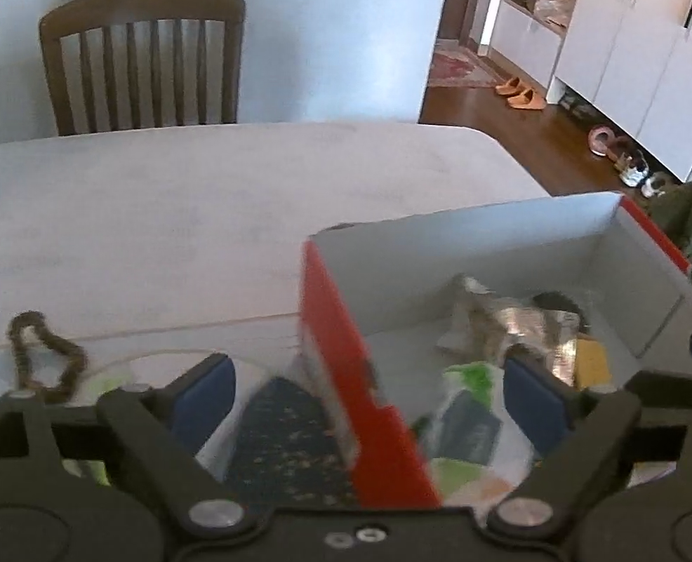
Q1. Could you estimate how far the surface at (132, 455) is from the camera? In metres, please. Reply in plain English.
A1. The surface at (132, 455) appears at a camera distance of 0.077 m.

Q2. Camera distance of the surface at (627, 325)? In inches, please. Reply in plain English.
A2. The surface at (627, 325) is at a depth of 16.5 in.

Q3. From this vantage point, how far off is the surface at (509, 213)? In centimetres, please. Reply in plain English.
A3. In this image, the depth of the surface at (509, 213) is roughly 37.1 cm.

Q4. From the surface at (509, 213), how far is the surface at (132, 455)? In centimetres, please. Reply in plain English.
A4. The estimated distance from the surface at (132, 455) to the surface at (509, 213) is 34.2 cm.

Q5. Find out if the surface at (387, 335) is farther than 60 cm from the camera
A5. No.

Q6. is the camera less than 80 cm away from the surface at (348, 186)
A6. Yes.

